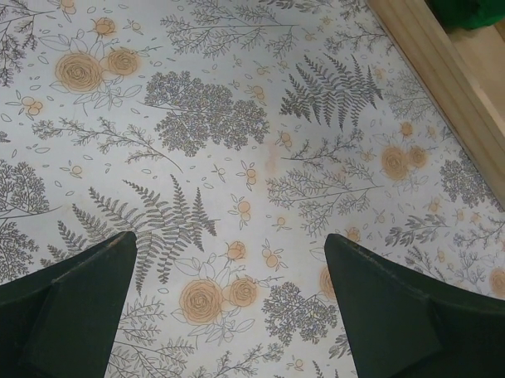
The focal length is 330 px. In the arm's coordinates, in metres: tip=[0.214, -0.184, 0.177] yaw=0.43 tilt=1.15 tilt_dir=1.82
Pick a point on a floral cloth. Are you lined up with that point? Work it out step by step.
Floral cloth: at (235, 132)
Going straight down, the gripper lands at: (167, 260)
Offset right in the picture ≈ 0.061 m
Offset up in the picture ≈ 0.131 m
Picture right, in the arm's axes = (cos(yaw), sin(yaw)) = (cos(0.43), sin(0.43)) = (0.909, 0.417)
Picture up, in the arm's axes = (-sin(yaw), cos(yaw)) = (-0.417, 0.909)
Move = offset right · picture right + offset up · picture up = 0.061 · (0.909, 0.417) + 0.131 · (-0.417, 0.909) = (0.001, 0.145) m
New position = tip + move = (0.214, -0.184) + (0.001, 0.145) = (0.215, -0.039) m
Length of the move = √(0.001² + 0.145²) = 0.145 m
Lined up (within 0.02 m)? 0.145 ≥ 0.02, so no
